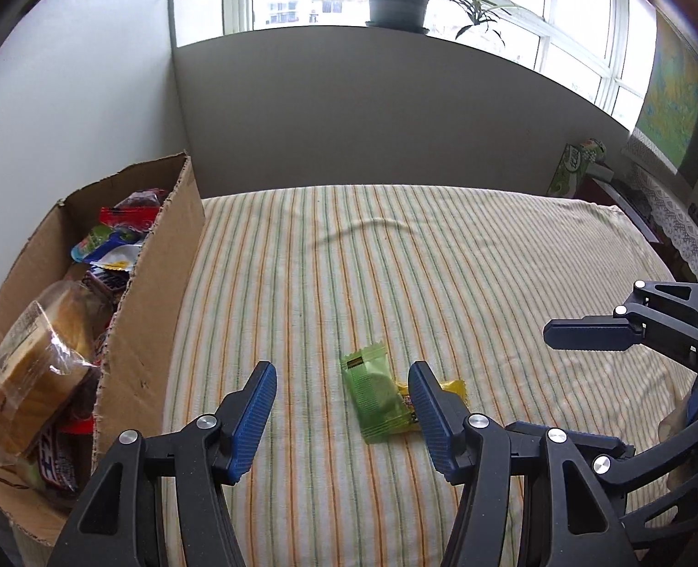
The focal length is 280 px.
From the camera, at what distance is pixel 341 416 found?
0.12m

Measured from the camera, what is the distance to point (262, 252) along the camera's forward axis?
0.639ft

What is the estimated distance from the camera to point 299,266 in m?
0.19

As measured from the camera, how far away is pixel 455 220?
23.2 centimetres

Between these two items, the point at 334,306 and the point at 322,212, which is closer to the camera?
the point at 334,306

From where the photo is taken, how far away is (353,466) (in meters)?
0.11

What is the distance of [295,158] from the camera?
2.045ft

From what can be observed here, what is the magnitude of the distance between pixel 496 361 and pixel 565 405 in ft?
0.20

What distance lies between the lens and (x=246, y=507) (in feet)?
0.29

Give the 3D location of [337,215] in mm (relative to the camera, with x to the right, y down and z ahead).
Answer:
(-10, -55, 225)

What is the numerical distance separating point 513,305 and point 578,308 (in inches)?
2.93

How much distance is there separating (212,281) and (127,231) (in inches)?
2.85

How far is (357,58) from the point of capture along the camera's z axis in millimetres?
460

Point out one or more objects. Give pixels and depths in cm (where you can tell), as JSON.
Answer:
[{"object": "green tissue box", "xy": [570, 168], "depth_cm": 64.4}, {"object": "green snack packet", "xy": [373, 395], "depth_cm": 12.5}, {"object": "striped tablecloth", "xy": [394, 264], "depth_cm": 19.3}, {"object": "cardboard box", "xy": [156, 283], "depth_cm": 11.9}, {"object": "yellow snack packet", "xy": [451, 387]}]

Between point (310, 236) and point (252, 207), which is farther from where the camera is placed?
point (252, 207)

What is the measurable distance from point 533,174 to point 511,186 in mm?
99

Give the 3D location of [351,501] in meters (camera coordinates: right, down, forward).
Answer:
(0.002, 0.095, 0.096)

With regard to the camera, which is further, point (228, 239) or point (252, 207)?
point (252, 207)
